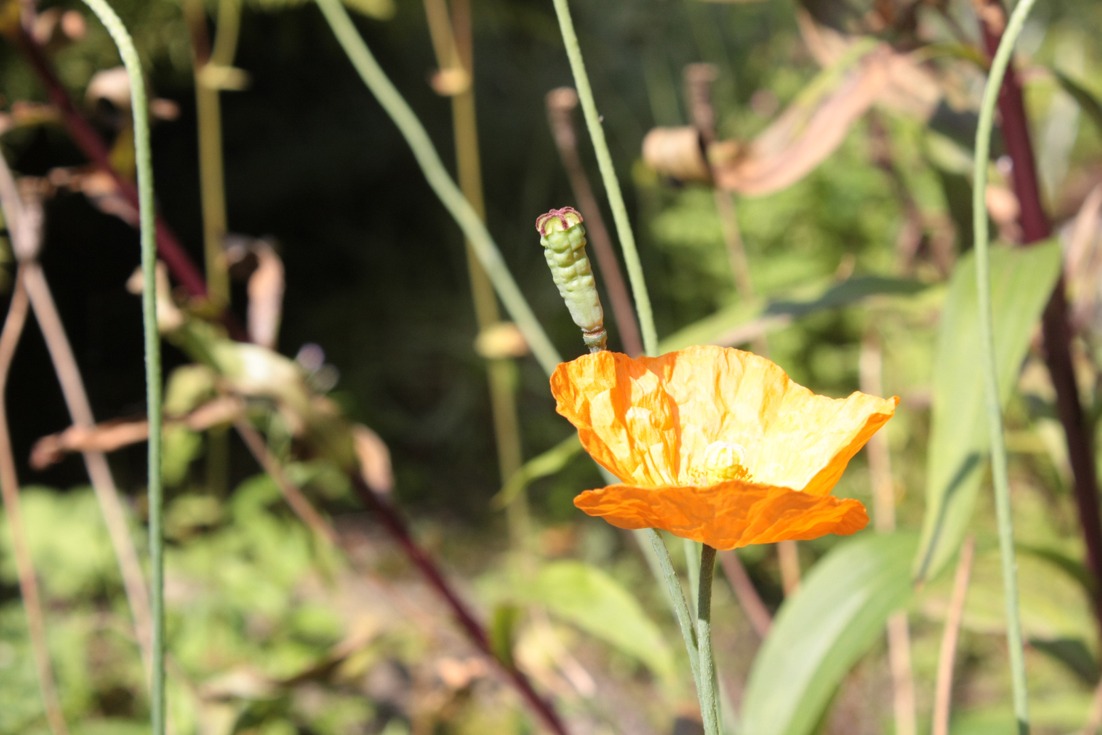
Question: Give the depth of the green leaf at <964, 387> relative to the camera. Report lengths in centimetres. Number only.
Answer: 24.4

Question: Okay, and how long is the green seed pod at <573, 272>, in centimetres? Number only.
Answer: 1.9

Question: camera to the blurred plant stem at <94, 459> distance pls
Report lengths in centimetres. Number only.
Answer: 27.0

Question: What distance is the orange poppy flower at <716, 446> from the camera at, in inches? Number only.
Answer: 6.8

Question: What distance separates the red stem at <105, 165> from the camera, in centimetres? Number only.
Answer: 26.4

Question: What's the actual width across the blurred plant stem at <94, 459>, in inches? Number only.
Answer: 0.2

